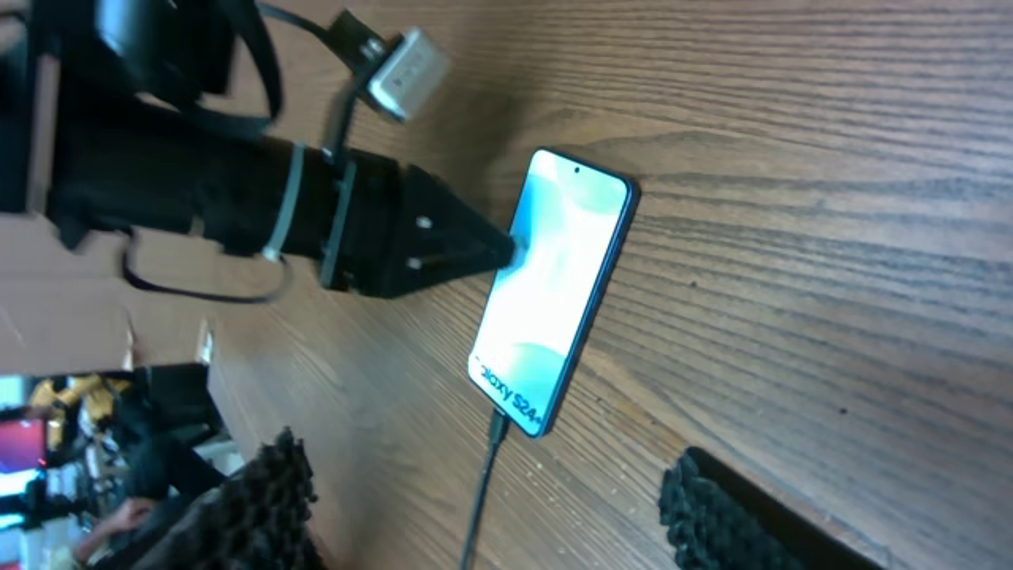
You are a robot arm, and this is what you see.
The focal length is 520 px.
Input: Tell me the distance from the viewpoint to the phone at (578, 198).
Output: About 27.4 centimeters.
